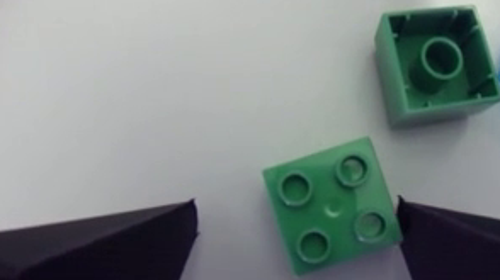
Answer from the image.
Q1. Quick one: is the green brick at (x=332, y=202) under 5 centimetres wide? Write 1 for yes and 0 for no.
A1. 1

